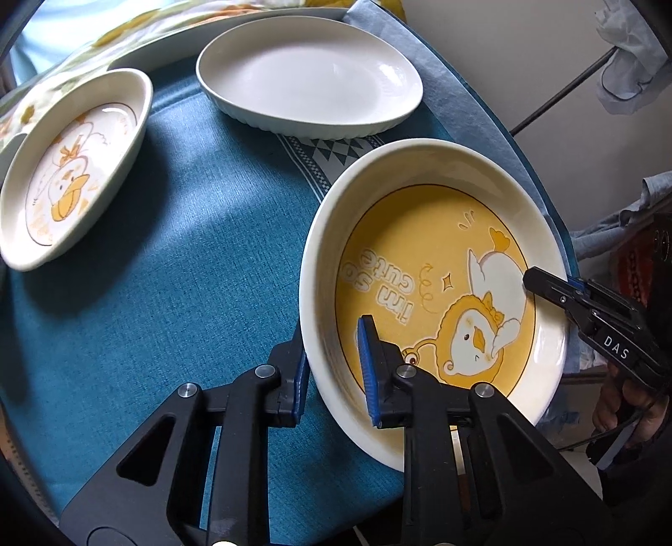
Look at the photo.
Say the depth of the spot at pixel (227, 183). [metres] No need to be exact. The camera is 0.15 m from the spot at pixel (227, 183).
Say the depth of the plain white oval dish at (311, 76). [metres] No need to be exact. The camera is 0.19 m from the plain white oval dish at (311, 76).
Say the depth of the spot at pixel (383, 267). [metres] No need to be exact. The camera is 0.14 m from the spot at pixel (383, 267).
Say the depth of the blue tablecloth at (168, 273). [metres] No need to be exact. The camera is 0.13 m from the blue tablecloth at (168, 273).
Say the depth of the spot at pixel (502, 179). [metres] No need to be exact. The camera is 0.15 m from the spot at pixel (502, 179).
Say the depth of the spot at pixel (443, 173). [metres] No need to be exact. The camera is 0.16 m from the spot at pixel (443, 173).
